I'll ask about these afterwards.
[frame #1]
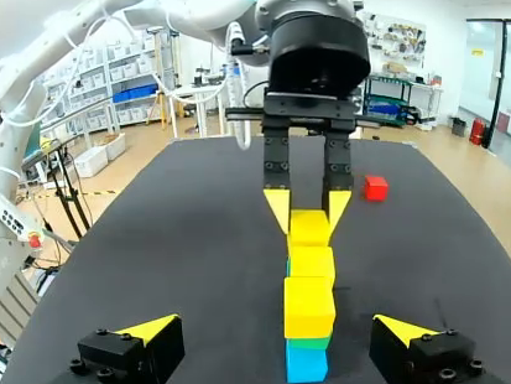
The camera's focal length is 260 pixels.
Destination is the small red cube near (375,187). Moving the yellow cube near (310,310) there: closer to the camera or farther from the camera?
farther

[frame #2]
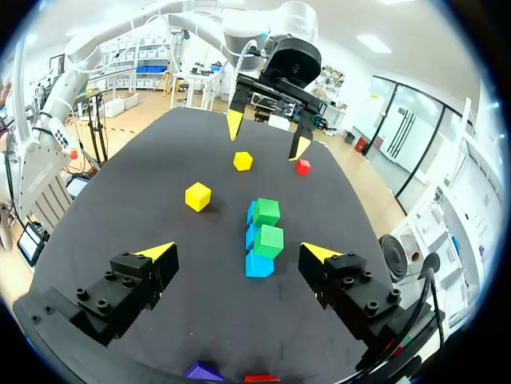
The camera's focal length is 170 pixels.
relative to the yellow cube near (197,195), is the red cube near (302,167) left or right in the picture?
right

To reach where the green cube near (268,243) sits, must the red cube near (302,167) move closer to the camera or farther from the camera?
closer

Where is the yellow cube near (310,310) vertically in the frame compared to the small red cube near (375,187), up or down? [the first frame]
down

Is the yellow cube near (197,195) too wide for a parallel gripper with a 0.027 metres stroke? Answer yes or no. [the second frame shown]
yes

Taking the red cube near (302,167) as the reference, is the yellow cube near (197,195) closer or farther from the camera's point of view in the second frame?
closer

